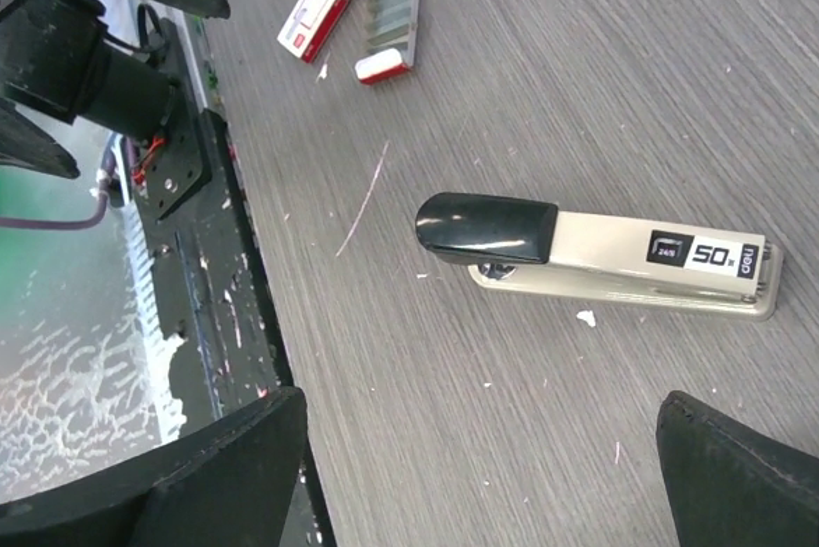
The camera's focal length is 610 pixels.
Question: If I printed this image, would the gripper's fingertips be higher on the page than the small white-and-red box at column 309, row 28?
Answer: no

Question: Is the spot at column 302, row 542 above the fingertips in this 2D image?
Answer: no

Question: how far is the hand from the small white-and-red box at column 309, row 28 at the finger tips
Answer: 382 millimeters

